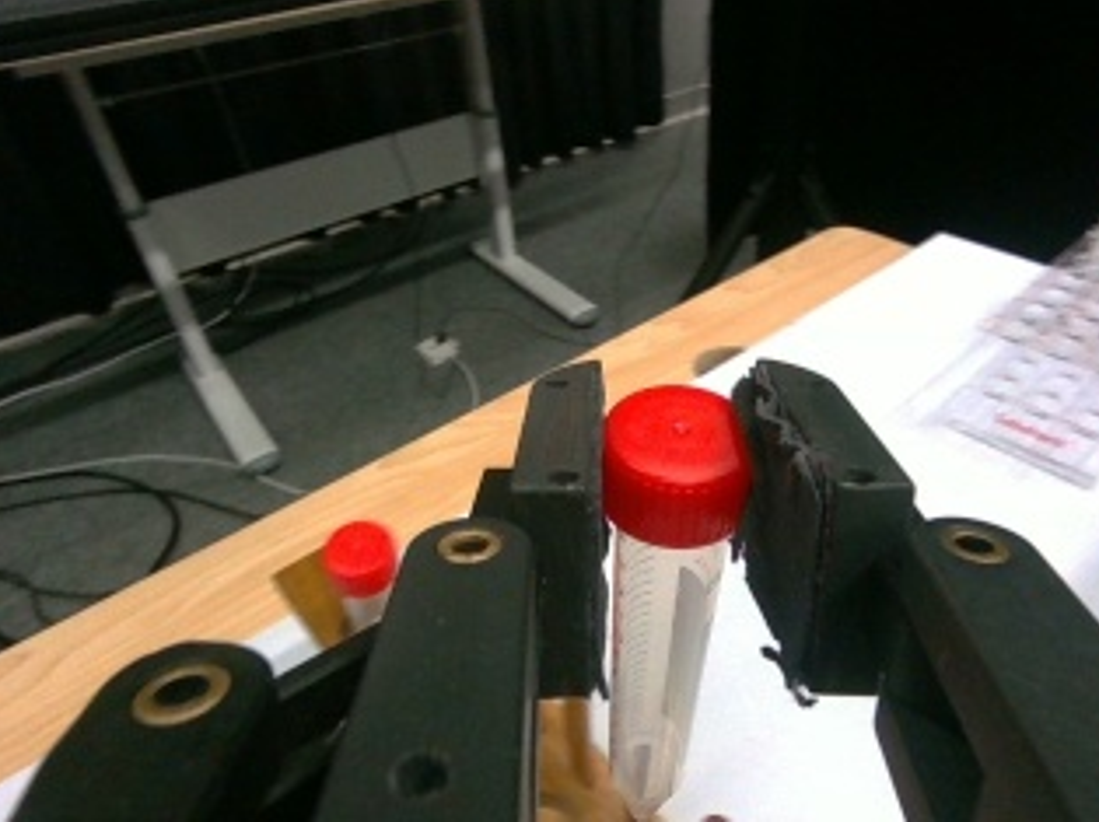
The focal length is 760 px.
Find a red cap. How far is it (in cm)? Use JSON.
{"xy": [673, 442], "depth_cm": 8.3}
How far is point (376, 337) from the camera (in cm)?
174.0
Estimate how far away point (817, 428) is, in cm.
8.2
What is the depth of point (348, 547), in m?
0.220
